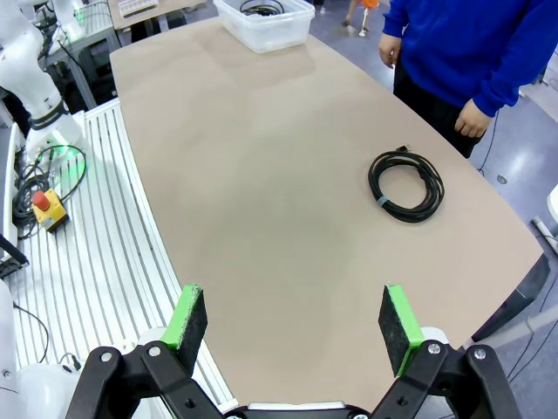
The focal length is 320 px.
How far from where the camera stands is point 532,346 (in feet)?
3.621

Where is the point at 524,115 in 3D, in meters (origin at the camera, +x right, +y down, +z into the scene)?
(2.213, -0.906, 2.137)

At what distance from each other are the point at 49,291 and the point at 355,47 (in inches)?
114.82

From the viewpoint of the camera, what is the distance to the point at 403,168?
1.847ft

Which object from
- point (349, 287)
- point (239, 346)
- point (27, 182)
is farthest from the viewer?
point (27, 182)

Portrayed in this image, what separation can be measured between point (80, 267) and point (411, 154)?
73.7cm

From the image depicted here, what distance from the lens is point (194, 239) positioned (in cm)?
48.4

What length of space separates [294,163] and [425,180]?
0.247 metres

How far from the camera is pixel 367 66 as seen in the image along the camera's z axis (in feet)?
7.823

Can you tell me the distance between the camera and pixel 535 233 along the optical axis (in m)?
1.469

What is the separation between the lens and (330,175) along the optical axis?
55.2 cm

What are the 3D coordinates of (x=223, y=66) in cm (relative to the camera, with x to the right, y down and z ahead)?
(-14.9, -39.4, 76.4)

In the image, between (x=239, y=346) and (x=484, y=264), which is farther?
(x=484, y=264)

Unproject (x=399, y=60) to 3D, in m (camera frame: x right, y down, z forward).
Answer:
(0.403, -0.522, 0.922)

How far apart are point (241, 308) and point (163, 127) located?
430mm

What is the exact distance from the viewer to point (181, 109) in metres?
0.664

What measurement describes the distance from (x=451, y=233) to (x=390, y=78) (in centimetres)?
221.2

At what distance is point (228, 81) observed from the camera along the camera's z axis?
722mm

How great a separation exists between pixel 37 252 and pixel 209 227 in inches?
20.71

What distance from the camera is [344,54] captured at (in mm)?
2491

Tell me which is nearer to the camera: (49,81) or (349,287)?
(349,287)

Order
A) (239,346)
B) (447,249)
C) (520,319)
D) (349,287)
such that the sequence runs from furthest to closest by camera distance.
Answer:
1. (520,319)
2. (447,249)
3. (349,287)
4. (239,346)

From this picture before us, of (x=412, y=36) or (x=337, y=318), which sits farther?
(x=412, y=36)
